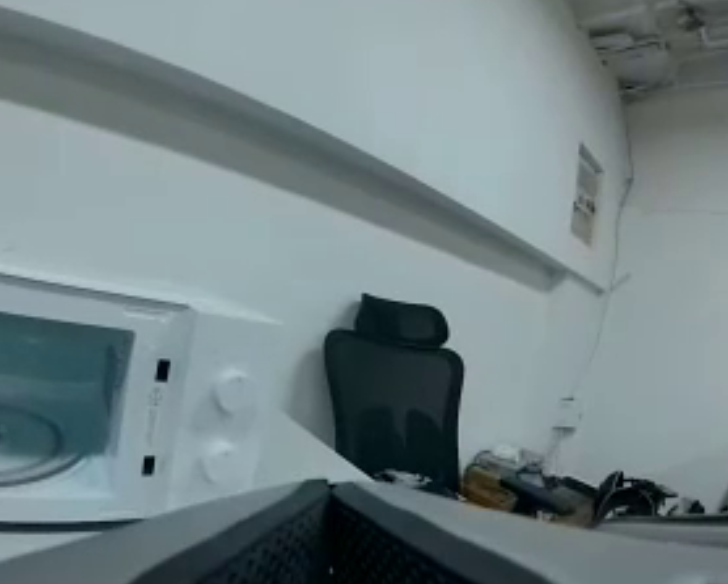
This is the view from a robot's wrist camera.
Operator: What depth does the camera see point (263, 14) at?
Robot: 881 mm
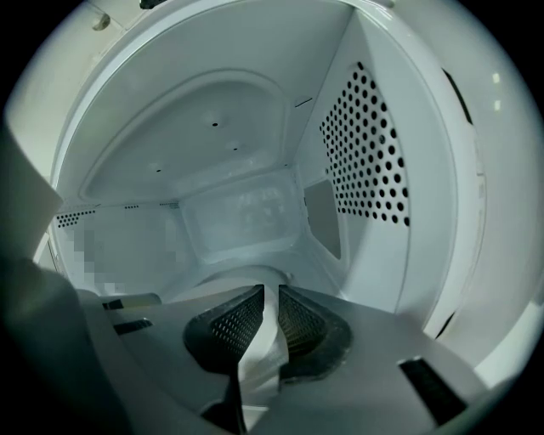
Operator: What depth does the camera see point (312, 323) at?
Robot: 62 mm
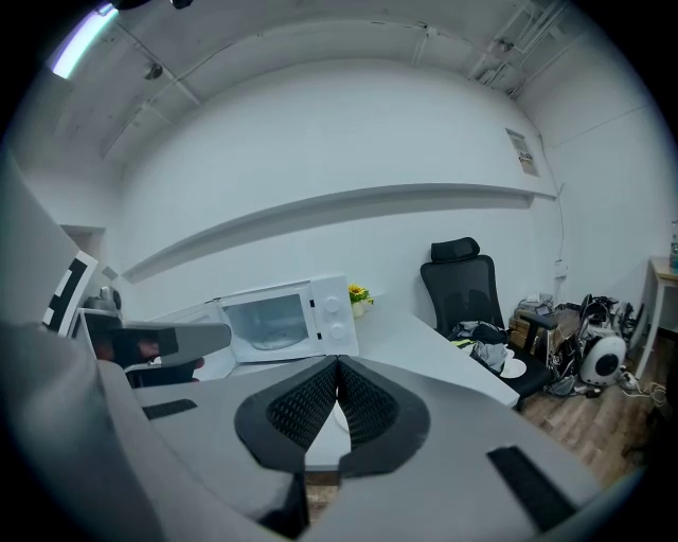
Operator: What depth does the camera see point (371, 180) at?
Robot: 937 mm
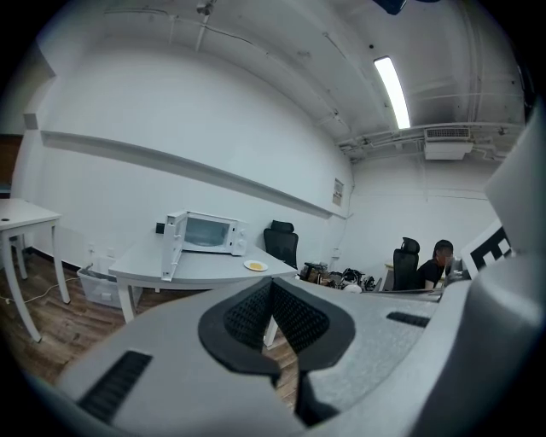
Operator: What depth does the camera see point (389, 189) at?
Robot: 2324 mm
